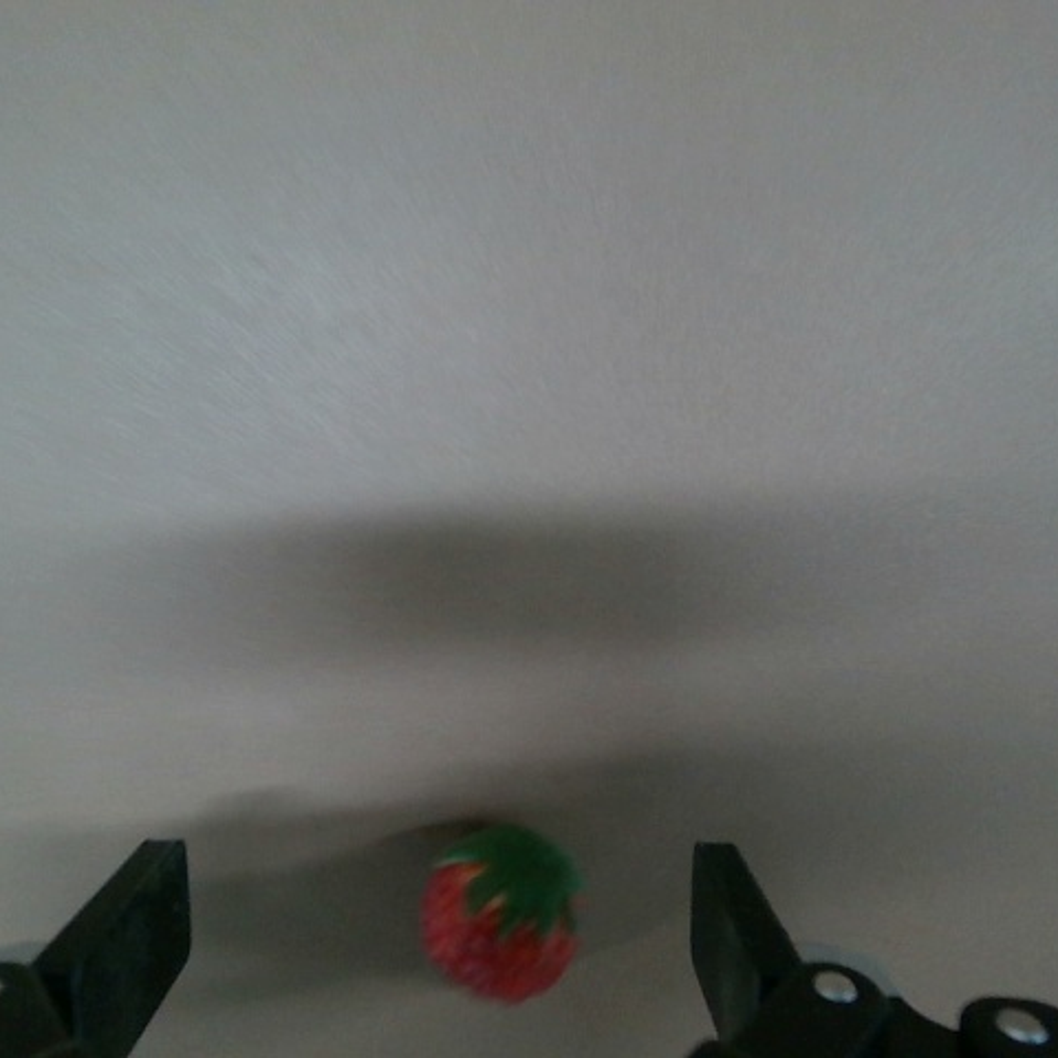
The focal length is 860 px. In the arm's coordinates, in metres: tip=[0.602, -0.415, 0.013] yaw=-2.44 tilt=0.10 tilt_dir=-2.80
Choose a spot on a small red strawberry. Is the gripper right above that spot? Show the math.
Small red strawberry: pixel (497, 909)
Where the gripper would land: (442, 861)
Offset right in the image ≈ 0.010 m
Offset up in the image ≈ -0.005 m
Image right, in the arm's axes = (cos(yaw), sin(yaw)) = (cos(-2.44), sin(-2.44)) = (-0.764, -0.645)
Image up, in the arm's axes = (-sin(yaw), cos(yaw)) = (0.645, -0.764)
Move = offset right * image right + offset up * image up = 0.010 * (-0.764, -0.645) + (-0.005) * (0.645, -0.764) = (-0.011, -0.003) m
Target = tip + move = (0.602, -0.415) + (-0.011, -0.003) = (0.591, -0.418) m
Length of the move = sqrt((-0.011)^2 + (-0.003)^2) = 0.011 m
Lined up (within 0.02 m)? 0.011 < 0.02, so yes
